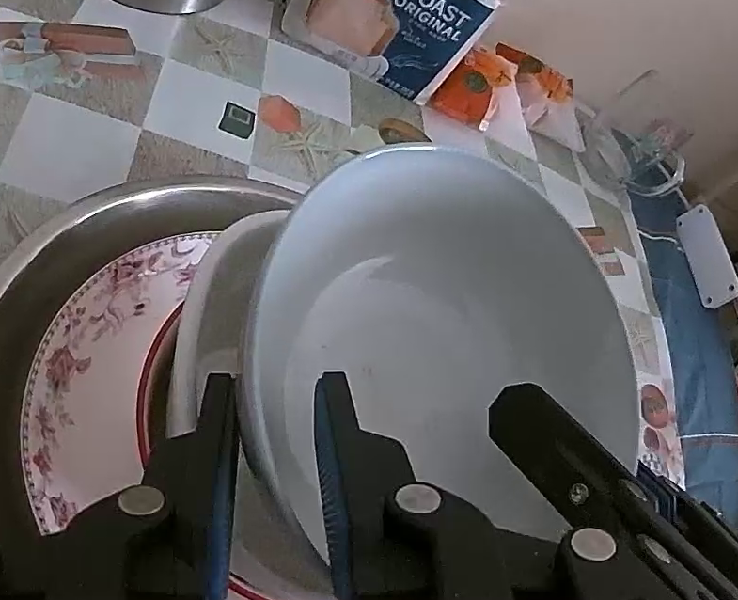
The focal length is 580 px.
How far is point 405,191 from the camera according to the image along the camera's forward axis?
0.145 m

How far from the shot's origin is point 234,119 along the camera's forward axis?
1.088 feet

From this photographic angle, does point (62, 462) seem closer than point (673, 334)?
Yes

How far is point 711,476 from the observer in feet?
1.569

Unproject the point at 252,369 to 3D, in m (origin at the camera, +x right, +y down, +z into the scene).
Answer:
(-0.020, 0.012, 0.100)

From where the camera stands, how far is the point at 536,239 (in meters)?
0.159

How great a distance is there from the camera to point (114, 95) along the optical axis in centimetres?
29.0

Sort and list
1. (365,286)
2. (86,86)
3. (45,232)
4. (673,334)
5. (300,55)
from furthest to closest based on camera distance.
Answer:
(673,334) > (300,55) > (86,86) > (45,232) > (365,286)

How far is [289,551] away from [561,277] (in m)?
0.104

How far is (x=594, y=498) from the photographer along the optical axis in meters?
0.118

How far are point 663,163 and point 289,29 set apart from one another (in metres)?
0.389

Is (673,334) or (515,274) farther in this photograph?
(673,334)

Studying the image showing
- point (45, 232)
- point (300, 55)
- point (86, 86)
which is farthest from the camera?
point (300, 55)

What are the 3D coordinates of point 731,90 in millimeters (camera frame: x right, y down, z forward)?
(483, -248, 604)

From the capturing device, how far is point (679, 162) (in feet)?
1.618

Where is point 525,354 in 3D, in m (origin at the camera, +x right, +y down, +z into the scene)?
(0.046, 0.016, 0.165)

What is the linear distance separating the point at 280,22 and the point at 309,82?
0.214ft

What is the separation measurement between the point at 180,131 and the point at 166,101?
0.024 metres

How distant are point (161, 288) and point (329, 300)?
0.106 meters

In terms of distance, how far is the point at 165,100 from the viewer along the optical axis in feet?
1.015

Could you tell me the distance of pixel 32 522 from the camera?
0.472 feet

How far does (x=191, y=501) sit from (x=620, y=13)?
2.057ft

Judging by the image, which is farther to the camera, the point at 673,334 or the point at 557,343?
the point at 673,334
